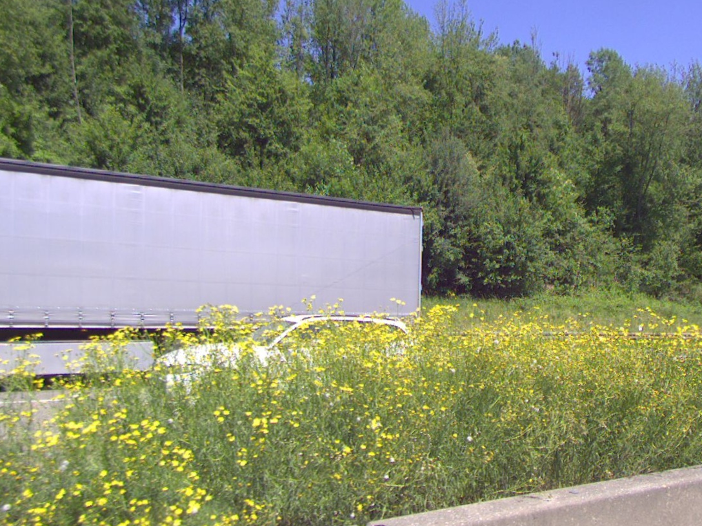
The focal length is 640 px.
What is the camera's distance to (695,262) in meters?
58.9

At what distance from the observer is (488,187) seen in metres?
39.9

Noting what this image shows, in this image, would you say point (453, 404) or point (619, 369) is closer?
point (453, 404)

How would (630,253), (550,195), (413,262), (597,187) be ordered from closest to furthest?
(413,262) < (550,195) < (630,253) < (597,187)

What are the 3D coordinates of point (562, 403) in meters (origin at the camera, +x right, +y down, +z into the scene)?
(0.95, 0.60, 2.75)

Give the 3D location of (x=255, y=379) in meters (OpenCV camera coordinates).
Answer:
(-0.35, 0.42, 2.36)

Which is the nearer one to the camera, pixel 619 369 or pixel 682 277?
pixel 619 369

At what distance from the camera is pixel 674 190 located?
48.8 metres

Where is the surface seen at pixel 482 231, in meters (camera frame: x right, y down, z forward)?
(7.48, -1.67, 35.71)

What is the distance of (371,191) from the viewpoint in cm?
3379

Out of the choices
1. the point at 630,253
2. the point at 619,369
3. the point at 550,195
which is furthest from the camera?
the point at 630,253

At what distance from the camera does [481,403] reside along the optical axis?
2.76 m

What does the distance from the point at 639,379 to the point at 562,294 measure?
122 ft

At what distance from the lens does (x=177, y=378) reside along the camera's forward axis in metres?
2.81

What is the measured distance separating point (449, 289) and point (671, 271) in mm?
39147

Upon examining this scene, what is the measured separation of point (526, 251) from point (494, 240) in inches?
102

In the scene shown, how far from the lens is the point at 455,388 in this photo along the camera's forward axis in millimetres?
3008

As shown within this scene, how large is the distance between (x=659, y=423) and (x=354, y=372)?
1.42 meters

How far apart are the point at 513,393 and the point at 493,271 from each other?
33235mm

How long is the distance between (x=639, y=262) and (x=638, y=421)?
51.0 metres

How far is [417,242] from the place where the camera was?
15.9 m

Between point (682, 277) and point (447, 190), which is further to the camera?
point (682, 277)

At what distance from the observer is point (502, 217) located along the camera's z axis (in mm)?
37067
